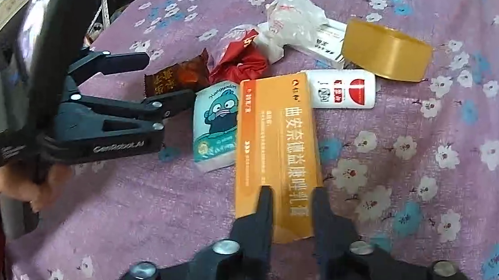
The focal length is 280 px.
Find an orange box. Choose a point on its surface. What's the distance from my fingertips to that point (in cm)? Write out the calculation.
Where the fingertips would meet: at (291, 198), depth ≈ 12.9 cm
Orange box: at (277, 152), depth ≈ 16.0 cm
Forward = object depth − fingertip depth = 16.0 − 12.9 = 3.1 cm
Right of the fingertips ≈ -0.8 cm
Down from the fingertips ≈ -1.9 cm
Straight-line distance = √(forward² + right² + down²) = √(3.1² + (-0.8)² + (-1.9)²) = 3.7 cm
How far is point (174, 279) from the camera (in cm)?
6.5
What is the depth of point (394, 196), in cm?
16.5
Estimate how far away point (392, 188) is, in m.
0.169
